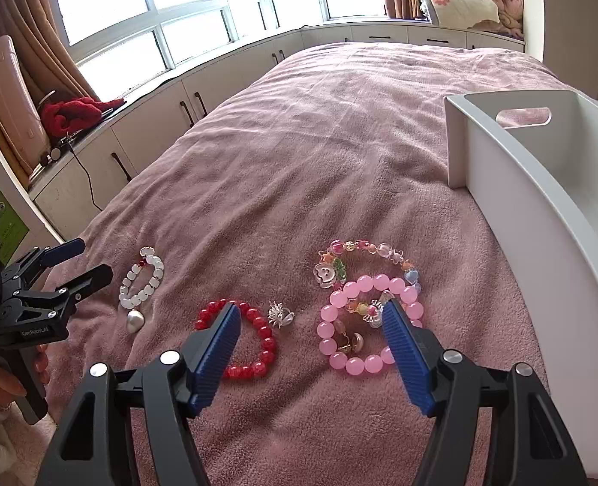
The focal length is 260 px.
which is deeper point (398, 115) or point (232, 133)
Point (232, 133).
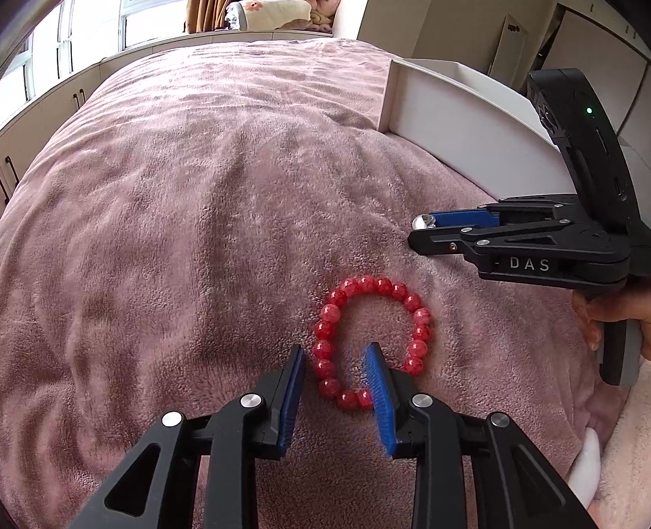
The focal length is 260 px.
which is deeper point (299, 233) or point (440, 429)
Point (299, 233).
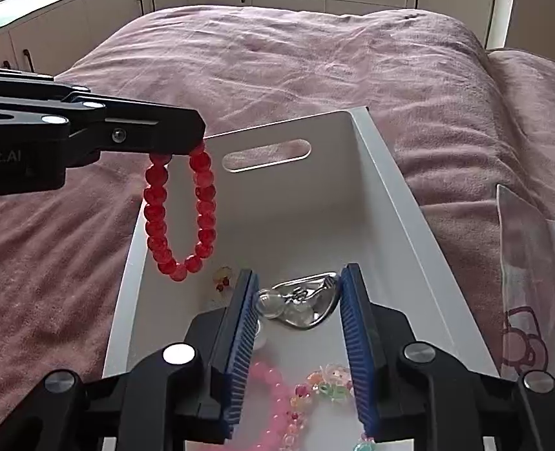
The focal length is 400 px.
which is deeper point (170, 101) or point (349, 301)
Point (170, 101).
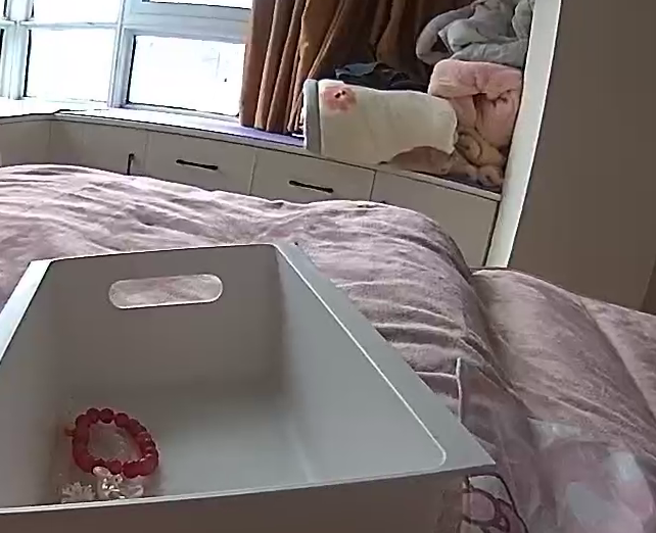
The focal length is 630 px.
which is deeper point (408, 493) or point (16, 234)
Point (16, 234).
